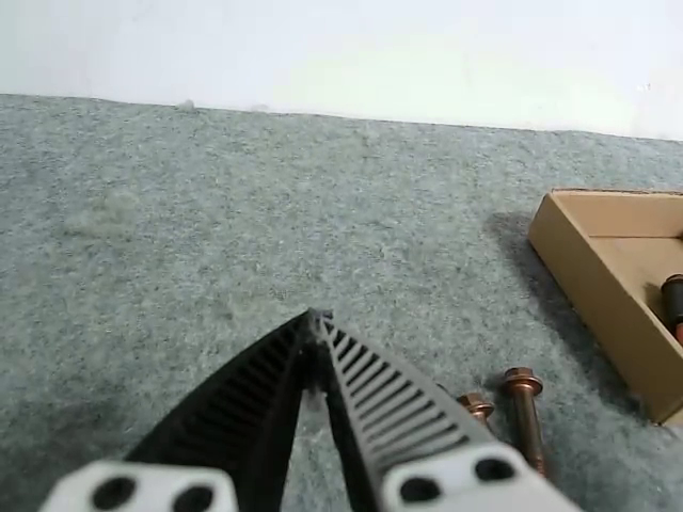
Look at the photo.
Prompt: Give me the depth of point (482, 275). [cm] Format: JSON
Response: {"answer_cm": 31.7}

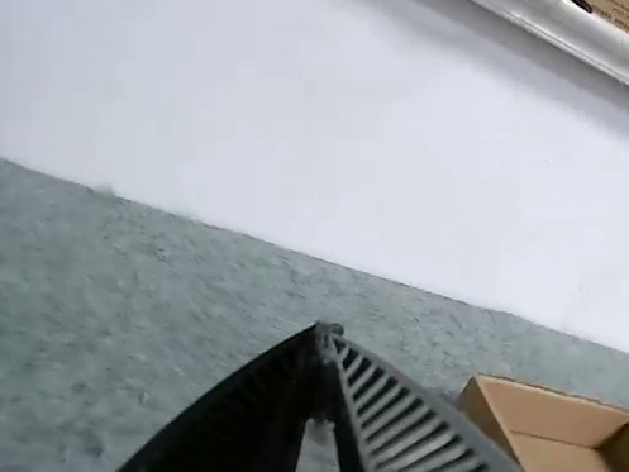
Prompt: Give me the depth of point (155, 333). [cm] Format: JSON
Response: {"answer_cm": 34.2}

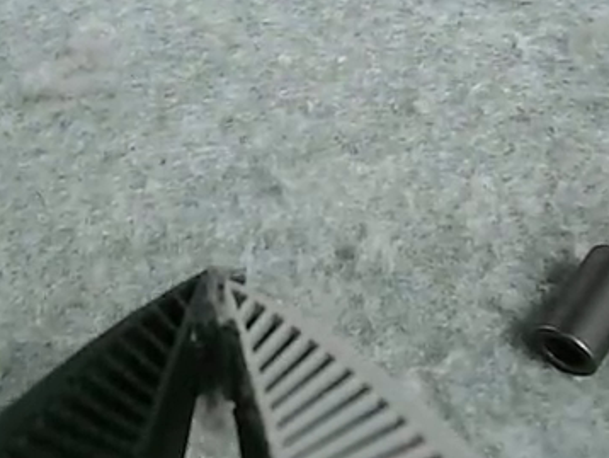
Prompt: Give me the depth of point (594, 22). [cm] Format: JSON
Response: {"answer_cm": 30.5}

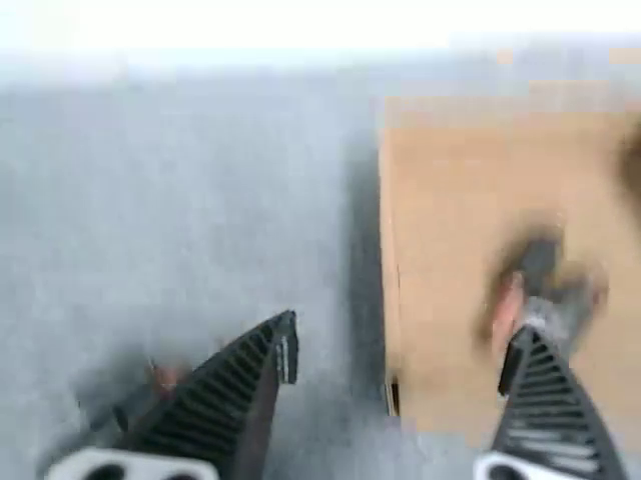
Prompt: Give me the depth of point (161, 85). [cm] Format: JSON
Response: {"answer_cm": 37.7}

